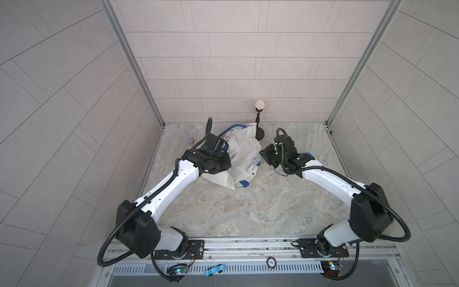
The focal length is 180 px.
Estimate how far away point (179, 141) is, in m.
1.11
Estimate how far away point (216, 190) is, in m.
0.91
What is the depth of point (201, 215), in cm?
83.5
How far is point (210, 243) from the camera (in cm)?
76.5
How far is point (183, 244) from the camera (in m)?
0.64
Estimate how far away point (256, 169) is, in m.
0.90
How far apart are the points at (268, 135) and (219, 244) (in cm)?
68.6
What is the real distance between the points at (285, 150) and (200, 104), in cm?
70.3
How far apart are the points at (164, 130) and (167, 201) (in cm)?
81.7
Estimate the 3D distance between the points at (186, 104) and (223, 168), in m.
0.62
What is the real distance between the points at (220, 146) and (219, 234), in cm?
42.7
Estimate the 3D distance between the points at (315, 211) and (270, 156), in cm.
37.1
